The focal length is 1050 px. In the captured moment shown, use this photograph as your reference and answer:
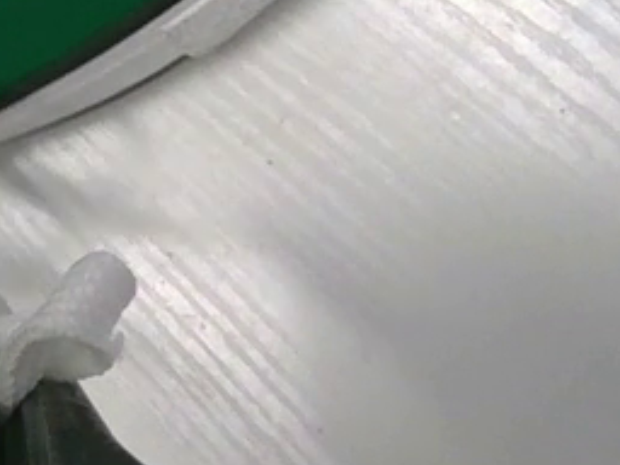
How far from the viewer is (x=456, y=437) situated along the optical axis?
0.225 metres

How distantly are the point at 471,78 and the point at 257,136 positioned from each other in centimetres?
4.3

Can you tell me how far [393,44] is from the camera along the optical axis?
0.224 metres

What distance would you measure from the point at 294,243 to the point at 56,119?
6.1cm

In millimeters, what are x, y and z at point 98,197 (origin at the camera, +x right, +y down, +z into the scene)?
(-48, -8, 237)

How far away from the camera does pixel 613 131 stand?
21.8 cm

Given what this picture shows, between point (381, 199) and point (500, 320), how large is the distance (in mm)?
33

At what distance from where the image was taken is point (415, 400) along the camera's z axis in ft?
0.742

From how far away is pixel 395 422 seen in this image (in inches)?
8.94

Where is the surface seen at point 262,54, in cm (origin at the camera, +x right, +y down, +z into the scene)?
(-1.1, -3.8, 22.9)

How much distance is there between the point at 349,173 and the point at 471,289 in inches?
1.31

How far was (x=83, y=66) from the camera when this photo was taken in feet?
0.748

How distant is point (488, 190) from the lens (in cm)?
22.2

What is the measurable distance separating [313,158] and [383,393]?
5.1cm

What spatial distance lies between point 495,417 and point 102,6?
0.382 feet

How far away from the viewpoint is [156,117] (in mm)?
234

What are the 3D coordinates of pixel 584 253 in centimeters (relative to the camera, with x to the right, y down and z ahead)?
(5.0, 0.4, 22.0)

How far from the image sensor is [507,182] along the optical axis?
22.2cm
